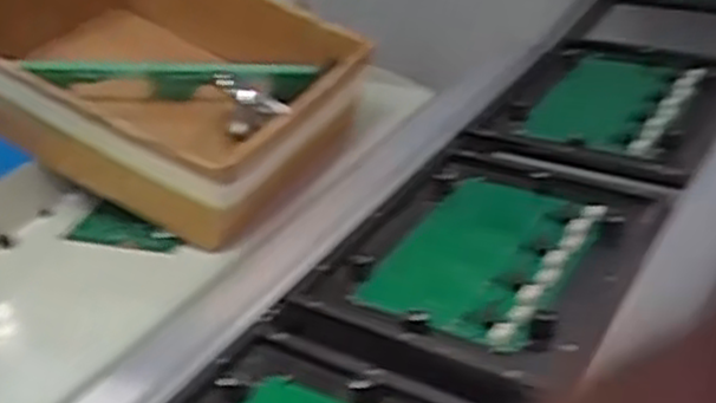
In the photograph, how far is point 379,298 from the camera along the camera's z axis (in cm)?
62.5

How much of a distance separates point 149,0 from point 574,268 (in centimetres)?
50.4

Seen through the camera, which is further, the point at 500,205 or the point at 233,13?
the point at 233,13

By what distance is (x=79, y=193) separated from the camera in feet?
2.348

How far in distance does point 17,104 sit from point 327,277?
0.900ft

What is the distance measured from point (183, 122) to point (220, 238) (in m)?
0.143

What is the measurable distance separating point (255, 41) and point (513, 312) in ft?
1.401

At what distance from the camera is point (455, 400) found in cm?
52.9

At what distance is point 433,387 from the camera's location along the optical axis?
0.539 m

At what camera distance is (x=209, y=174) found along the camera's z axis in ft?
2.037

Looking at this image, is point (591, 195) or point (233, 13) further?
point (233, 13)

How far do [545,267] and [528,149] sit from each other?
17.9cm

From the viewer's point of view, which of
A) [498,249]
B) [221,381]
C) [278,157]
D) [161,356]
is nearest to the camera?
[221,381]

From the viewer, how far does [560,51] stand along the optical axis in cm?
98.8

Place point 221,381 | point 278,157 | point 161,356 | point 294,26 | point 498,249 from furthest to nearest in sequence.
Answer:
point 294,26 → point 278,157 → point 498,249 → point 161,356 → point 221,381

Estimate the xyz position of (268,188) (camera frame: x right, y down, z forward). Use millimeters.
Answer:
(-72, -11, 726)

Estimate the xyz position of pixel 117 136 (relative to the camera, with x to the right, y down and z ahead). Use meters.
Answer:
(-0.174, -0.047, 0.640)

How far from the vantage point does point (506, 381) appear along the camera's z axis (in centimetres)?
54.0

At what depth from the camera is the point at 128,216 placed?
69.2 cm

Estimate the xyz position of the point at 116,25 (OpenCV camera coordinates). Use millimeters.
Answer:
(-251, -184, 920)

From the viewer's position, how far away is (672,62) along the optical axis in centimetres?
100.0

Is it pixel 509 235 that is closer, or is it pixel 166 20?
pixel 509 235

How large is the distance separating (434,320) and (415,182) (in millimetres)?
170
